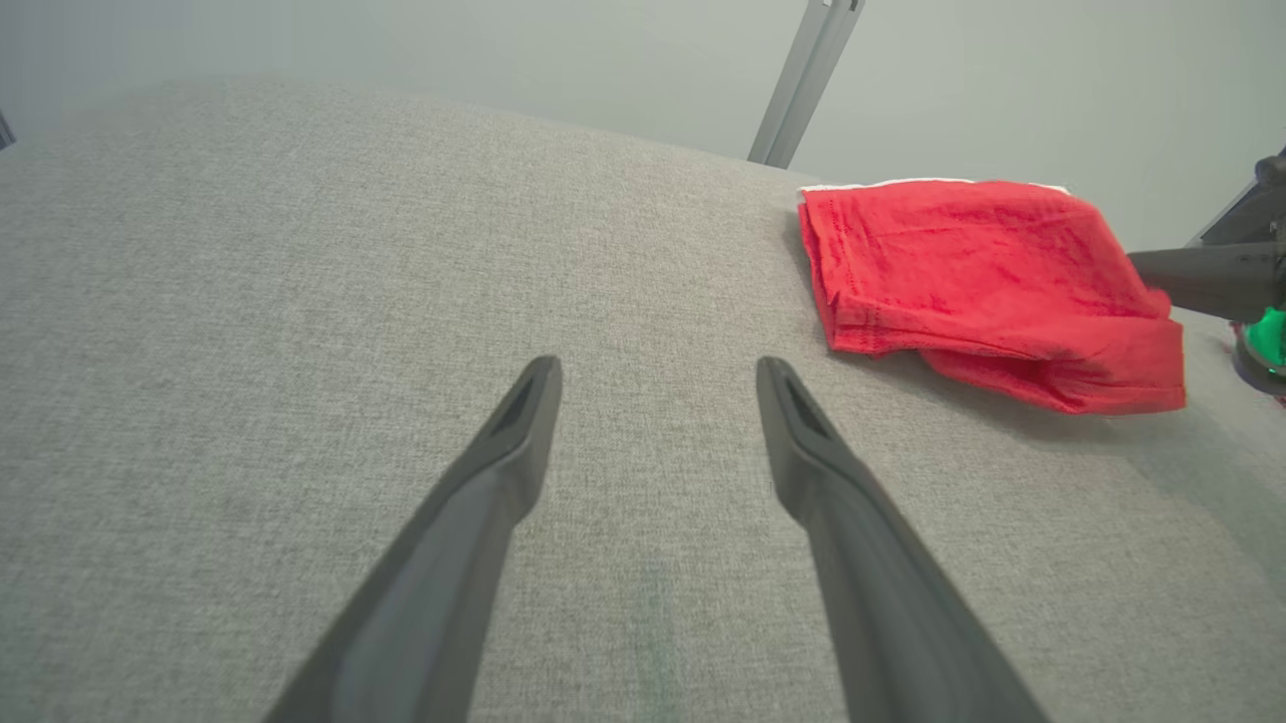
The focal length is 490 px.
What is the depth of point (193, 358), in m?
0.154
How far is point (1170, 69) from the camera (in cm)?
69.4
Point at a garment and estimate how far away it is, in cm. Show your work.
Position in the image: (976, 272)
Edge pixels: (814, 289), (1168, 302)
Size in pixels = √((1168 − 814)² + (302 − 289)²) = 354 px
Real size ≈ 17.5 cm
Distance = focal length × real size ÷ size in pixels = 490 × 17.5 ÷ 354 = 24.2 cm
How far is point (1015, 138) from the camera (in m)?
0.749
